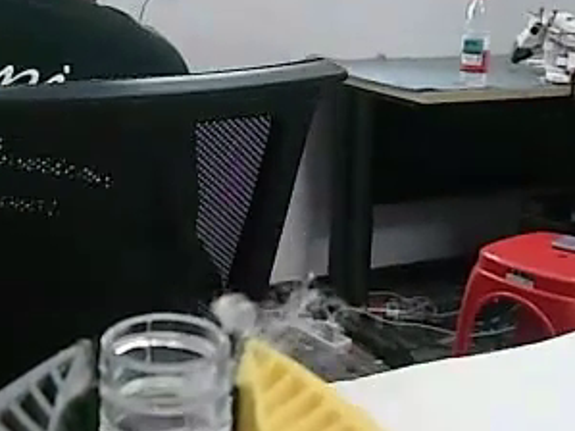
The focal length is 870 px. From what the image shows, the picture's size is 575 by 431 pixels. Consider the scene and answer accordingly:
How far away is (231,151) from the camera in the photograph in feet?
1.97

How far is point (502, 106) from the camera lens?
2195mm

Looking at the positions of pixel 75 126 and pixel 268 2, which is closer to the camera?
pixel 75 126

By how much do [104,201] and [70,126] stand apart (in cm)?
7.5

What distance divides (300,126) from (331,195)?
1.69 m

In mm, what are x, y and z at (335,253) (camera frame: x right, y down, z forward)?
(125, 98, 2315)

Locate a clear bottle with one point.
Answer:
(166, 391)

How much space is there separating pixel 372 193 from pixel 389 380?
1.72m

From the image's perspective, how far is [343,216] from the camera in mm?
2261

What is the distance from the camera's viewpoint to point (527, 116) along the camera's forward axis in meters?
2.42

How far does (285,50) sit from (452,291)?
2.647 ft

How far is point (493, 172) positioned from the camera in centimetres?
243.3

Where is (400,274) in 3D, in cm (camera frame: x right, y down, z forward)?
(31.3, 16.3, 248.4)

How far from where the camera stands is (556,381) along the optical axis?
0.55 metres

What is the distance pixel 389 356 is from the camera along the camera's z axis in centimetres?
206.0

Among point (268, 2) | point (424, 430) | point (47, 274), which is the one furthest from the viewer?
point (268, 2)

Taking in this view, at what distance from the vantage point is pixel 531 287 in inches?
65.47
